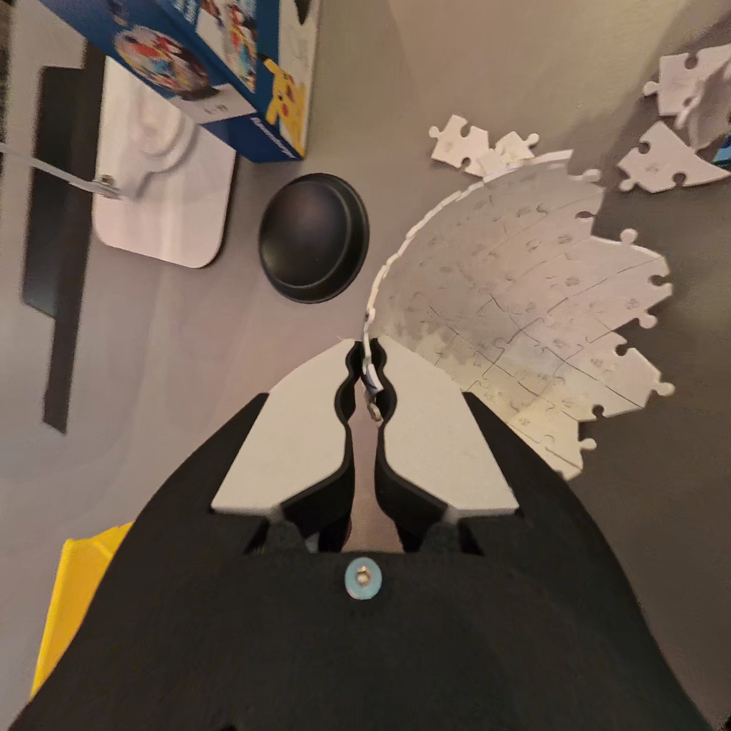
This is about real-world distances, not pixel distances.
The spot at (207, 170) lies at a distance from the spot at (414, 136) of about 17.1 centimeters.
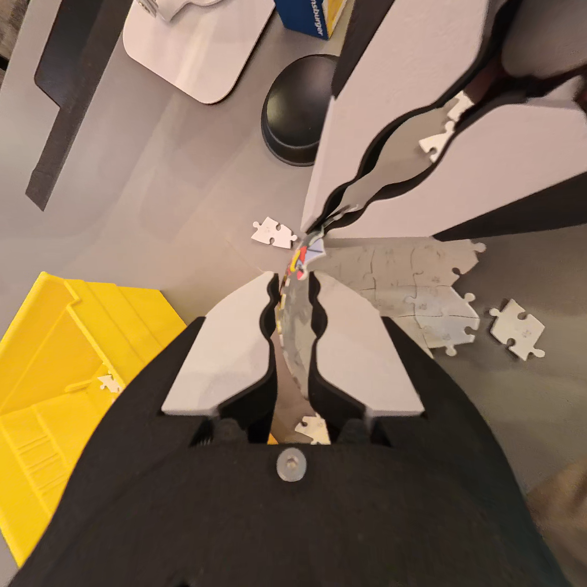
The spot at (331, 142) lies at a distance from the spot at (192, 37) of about 27.9 centimeters.
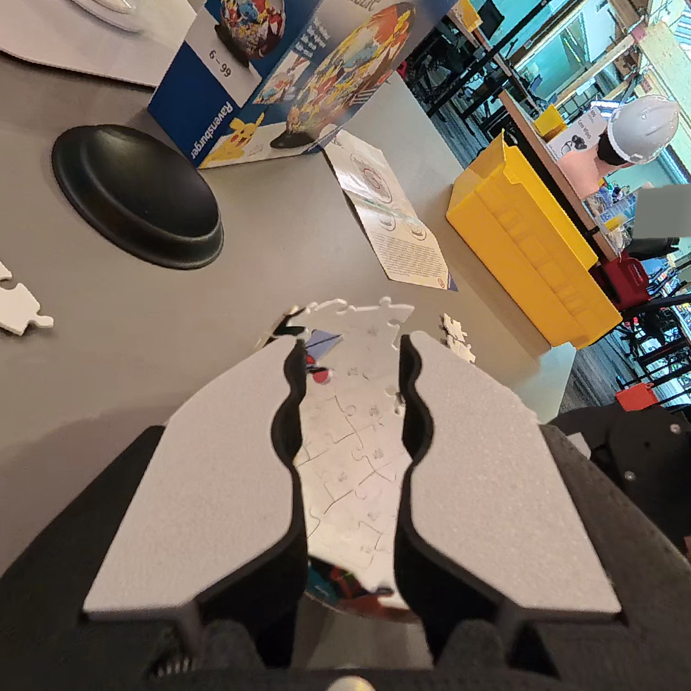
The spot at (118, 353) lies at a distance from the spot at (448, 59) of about 486.4 centimeters.
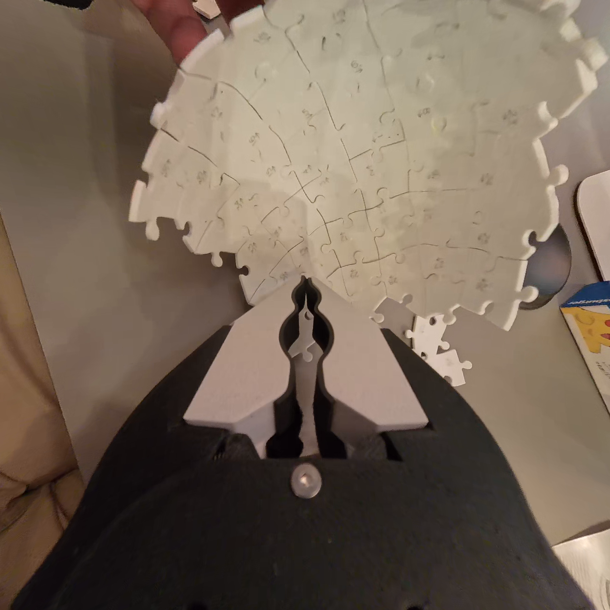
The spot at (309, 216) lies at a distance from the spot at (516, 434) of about 22.0 centimeters.
